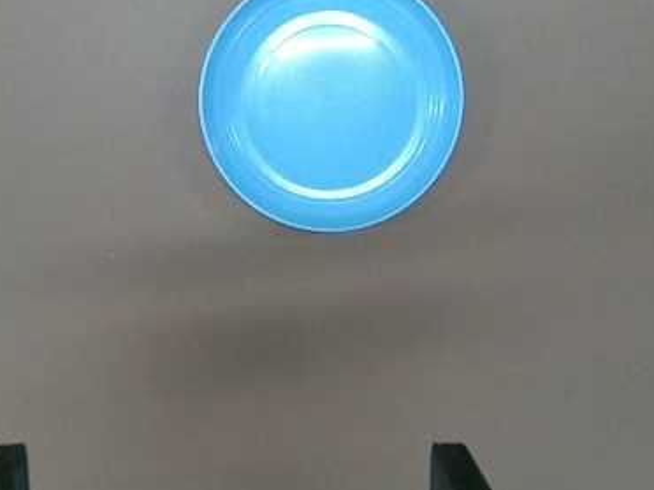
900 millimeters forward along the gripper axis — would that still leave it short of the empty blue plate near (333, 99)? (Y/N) N.
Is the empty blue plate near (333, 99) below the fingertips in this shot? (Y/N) N.
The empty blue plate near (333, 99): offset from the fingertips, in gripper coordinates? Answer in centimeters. Go 5.5 centimeters right, 10.9 centimeters up and 37.5 centimeters forward.
